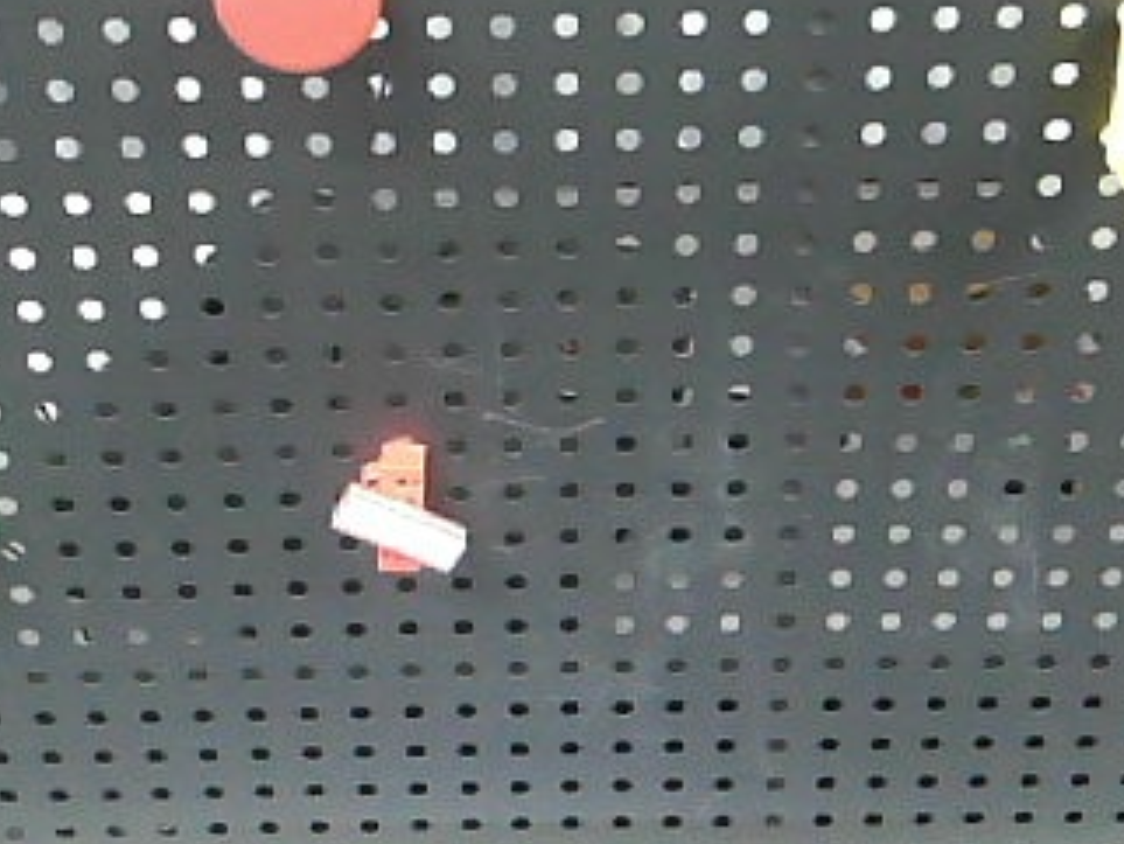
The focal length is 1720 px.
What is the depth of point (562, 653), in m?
0.516
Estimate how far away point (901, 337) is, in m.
0.468
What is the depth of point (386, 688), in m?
0.518
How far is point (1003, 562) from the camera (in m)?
0.504
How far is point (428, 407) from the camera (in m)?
0.477
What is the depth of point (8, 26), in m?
0.423
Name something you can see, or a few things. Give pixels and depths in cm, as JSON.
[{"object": "black perforated pegboard panel", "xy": [288, 155], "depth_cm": 44.0}]
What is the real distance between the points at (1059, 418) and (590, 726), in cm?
17.1
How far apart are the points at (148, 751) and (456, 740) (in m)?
0.096
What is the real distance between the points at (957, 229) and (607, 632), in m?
0.160
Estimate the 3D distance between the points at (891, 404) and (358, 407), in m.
0.147
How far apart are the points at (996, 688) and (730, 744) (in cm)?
8.3
